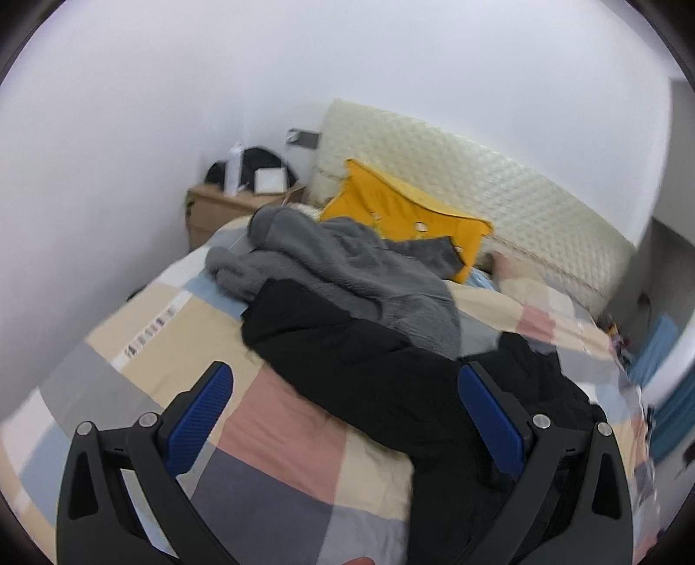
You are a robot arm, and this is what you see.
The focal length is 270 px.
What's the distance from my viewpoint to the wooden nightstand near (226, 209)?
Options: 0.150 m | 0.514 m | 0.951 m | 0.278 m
0.951 m
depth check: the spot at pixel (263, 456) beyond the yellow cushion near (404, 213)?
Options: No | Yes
No
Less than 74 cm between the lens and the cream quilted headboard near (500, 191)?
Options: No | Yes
No
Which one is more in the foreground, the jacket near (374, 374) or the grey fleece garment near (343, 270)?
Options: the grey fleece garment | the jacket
the jacket
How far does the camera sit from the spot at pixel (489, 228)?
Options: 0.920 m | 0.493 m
0.920 m
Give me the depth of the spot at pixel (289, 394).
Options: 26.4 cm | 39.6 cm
39.6 cm
